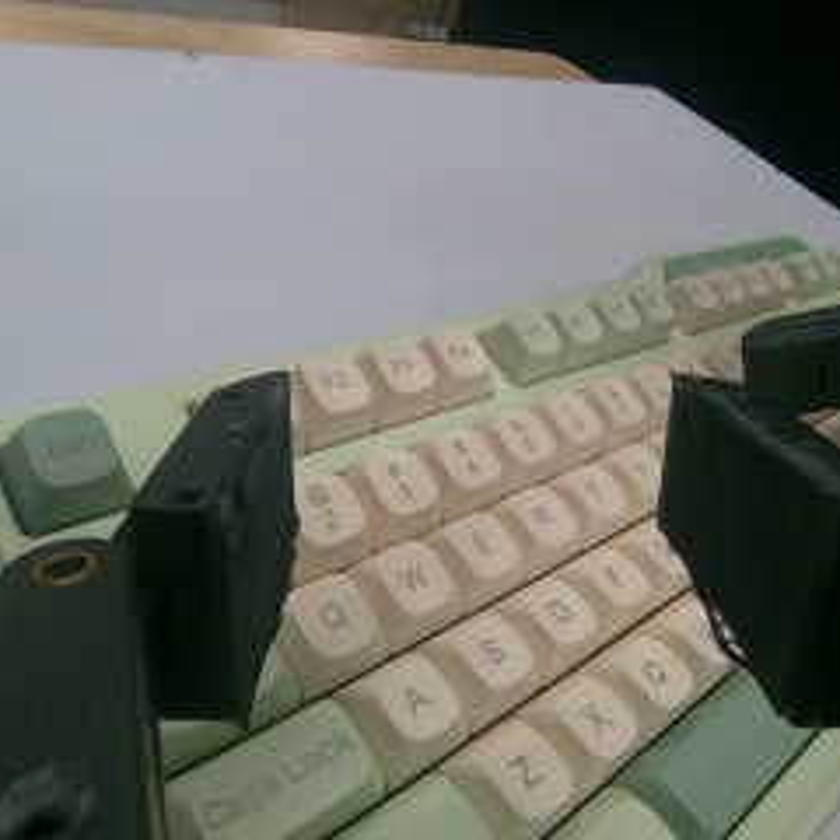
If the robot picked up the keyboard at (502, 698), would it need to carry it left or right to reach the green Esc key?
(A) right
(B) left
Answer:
(B)
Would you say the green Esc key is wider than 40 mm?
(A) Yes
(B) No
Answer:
(B)
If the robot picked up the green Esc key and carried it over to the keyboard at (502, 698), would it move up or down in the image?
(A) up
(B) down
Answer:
(B)
